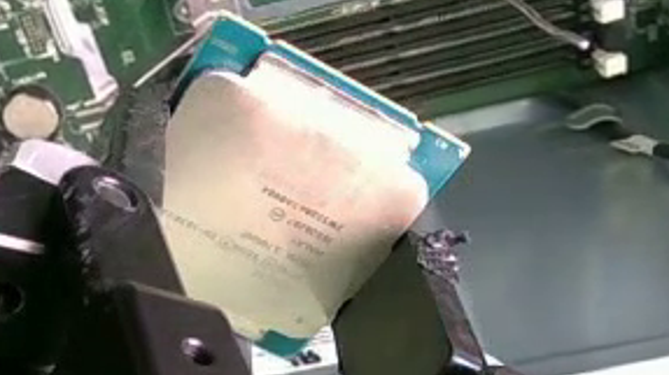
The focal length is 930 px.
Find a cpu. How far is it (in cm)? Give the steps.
Pixel: (294, 203)
Opposite edges: (165, 130), (385, 257)
Apparent size = sqrt((385 - 165)**2 + (257 - 130)**2) = 254 px
Real size ~ 4.0 cm
Distance = focal length * real size / apparent size = 930 * 4.0 / 254 = 14.6 cm
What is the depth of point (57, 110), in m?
0.335
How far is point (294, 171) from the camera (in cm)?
14.1
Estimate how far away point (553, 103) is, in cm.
32.9
